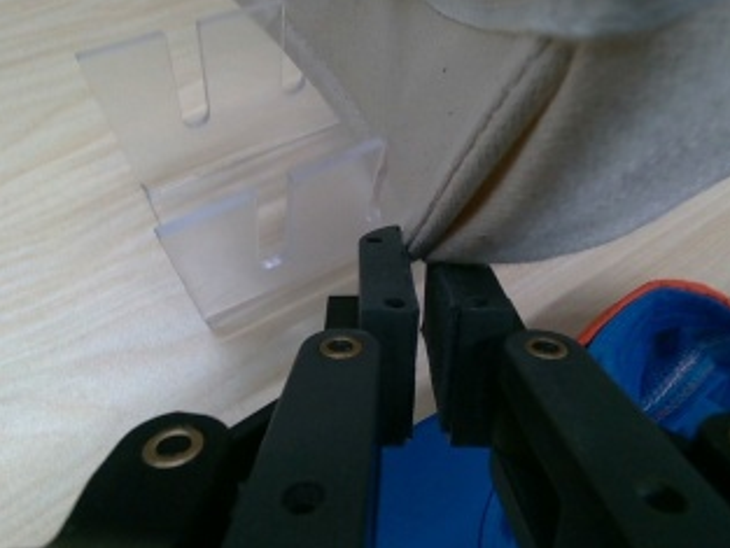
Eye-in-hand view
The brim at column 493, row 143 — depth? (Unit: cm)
8.6 centimetres
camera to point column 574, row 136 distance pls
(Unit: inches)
3.1 inches
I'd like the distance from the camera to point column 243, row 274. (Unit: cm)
15.9 centimetres
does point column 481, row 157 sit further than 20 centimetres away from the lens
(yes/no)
No
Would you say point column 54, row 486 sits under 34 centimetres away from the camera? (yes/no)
Yes
